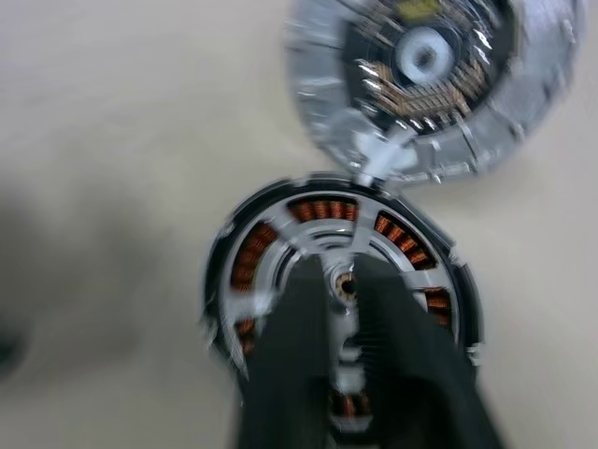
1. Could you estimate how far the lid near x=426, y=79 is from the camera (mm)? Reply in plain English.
Measured from the camera, the lid near x=426, y=79 is 127 mm away.
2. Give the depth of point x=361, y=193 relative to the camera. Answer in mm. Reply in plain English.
The distance between the lens and point x=361, y=193 is 137 mm.
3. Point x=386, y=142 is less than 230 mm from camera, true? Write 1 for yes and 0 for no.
1
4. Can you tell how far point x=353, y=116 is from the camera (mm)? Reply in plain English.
From the viewpoint of this photo, point x=353, y=116 is 131 mm away.
